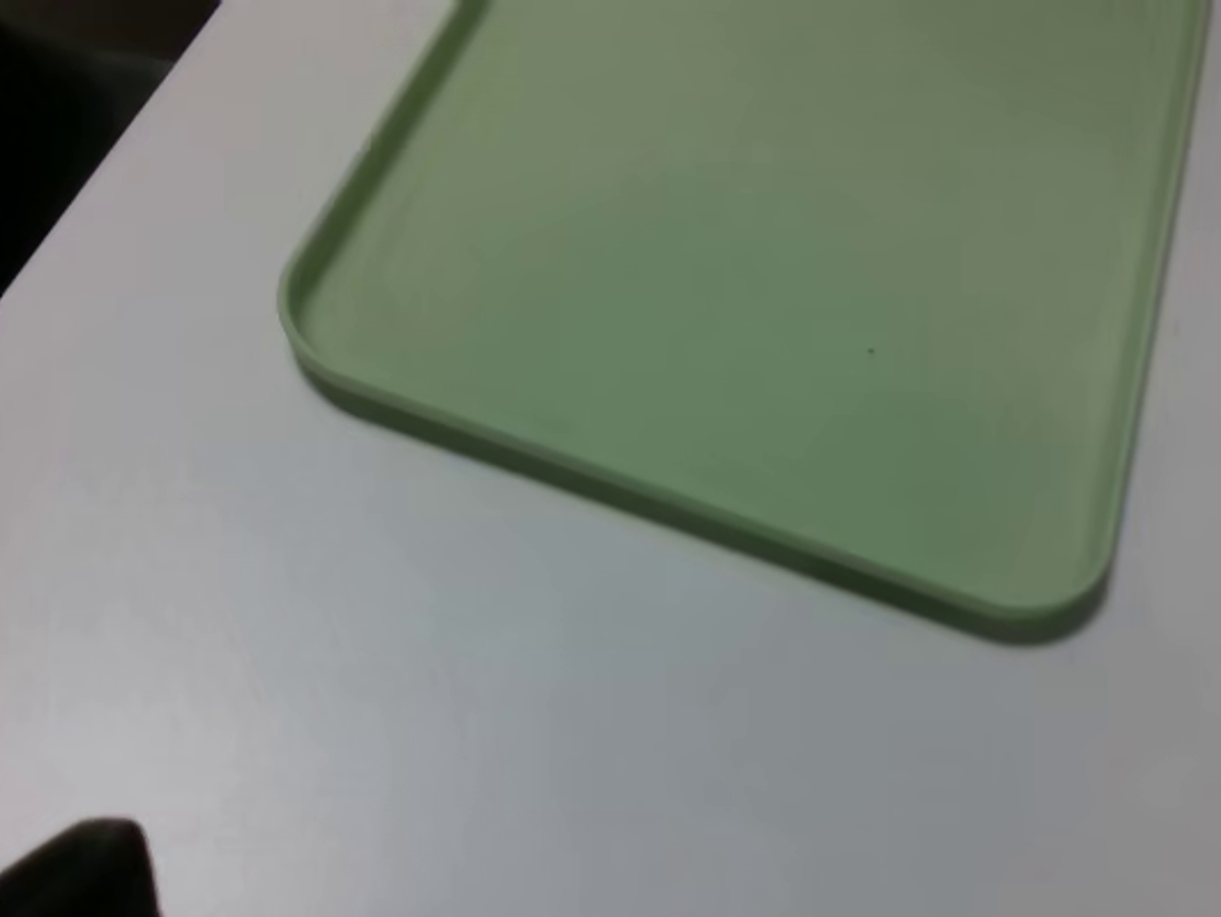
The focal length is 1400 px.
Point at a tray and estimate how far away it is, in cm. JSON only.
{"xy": [782, 256], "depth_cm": 46.1}
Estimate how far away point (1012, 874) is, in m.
0.366
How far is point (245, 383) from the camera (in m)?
0.415
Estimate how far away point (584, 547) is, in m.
0.400
